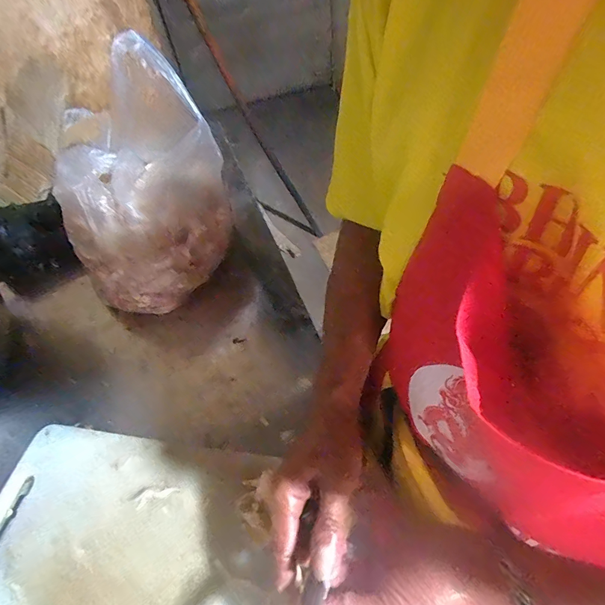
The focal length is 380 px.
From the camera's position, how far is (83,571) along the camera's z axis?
1.200 feet

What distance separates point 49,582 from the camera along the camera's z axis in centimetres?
36.0

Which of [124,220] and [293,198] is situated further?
[293,198]

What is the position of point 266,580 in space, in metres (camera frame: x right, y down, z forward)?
(-0.034, 0.259, 0.351)

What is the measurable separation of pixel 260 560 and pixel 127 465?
18.3cm

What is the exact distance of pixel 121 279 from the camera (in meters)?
0.507

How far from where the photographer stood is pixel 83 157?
49.1 cm

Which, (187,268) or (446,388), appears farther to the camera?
(187,268)

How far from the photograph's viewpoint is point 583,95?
0.450 ft

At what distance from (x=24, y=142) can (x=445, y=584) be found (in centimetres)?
84.1

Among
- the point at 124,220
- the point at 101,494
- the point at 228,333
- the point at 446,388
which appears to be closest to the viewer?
the point at 446,388

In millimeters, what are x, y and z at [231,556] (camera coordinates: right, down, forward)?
(-69, 246, 365)

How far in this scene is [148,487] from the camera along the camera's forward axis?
1.347 ft

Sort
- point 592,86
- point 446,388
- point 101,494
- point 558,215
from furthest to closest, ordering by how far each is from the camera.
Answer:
point 101,494
point 446,388
point 558,215
point 592,86

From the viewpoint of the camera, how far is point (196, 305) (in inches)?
23.72

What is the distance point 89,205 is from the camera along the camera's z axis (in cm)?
45.8

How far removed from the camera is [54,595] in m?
0.354

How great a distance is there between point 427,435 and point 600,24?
10.52 inches

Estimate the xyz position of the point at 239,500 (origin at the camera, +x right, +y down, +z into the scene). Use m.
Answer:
(-0.066, 0.207, 0.393)

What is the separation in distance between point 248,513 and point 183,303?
31.9 cm

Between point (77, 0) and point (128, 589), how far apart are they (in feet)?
2.981

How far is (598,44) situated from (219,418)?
1.489ft

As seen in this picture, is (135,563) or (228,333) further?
(228,333)
